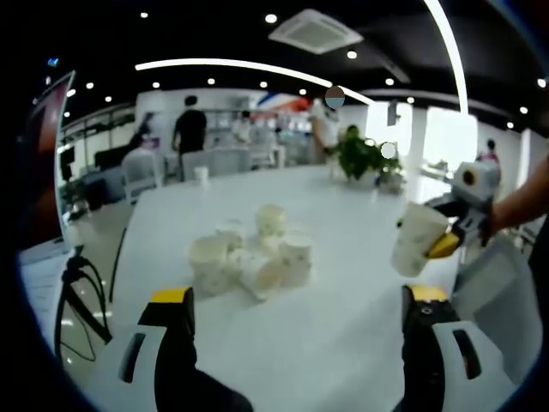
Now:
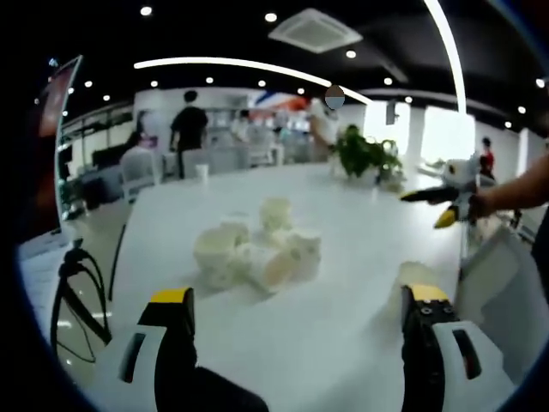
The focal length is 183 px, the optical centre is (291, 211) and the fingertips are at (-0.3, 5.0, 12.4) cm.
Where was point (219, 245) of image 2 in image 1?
[210, 253]
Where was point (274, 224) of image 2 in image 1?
[268, 231]
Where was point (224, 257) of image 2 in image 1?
[215, 264]
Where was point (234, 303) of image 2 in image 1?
[228, 307]
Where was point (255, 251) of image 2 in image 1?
[246, 259]
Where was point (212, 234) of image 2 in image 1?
[205, 242]
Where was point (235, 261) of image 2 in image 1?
[226, 268]
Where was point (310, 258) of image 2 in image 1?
[300, 266]
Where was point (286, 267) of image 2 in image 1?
[277, 274]
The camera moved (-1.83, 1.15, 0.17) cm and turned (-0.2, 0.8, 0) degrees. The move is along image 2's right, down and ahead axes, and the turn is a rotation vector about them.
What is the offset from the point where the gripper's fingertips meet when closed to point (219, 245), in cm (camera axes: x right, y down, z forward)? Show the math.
In image 1: (210, 253)
Lens distortion: too large to triangulate
Depth ≈ 24.9 cm
Right of the camera ≈ -10.6 cm
Down from the camera ≈ 5.1 cm
Offset = (right, down, depth) - fingertips = (-10.6, 5.1, 24.9) - (-0.3, 5.0, 12.4) = (-10.3, 0.1, 12.5) cm
Would closing now pinch that exact spot? no
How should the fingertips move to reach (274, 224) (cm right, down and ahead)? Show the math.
In image 1: (268, 231)
Lens distortion: small
Without the rotation = (268, 231) rotated by (0.2, -0.8, 0) degrees = (265, 230)
Shift in x = 265 - 274 = -9 px, too small to triangulate
Depth ≈ 38.8 cm
Right of the camera = (x - centre x) · depth / focal length = (274 - 291) · 38.8 / 183 = -3.6 cm
Down from the camera = (y - centre y) · depth / focal length = (224 - 211) · 38.8 / 183 = 2.8 cm
Offset = (right, down, depth) - fingertips = (-3.6, 2.8, 38.8) - (-0.3, 5.0, 12.4) = (-3.3, -2.2, 26.4) cm
Would closing now pinch that exact spot? no
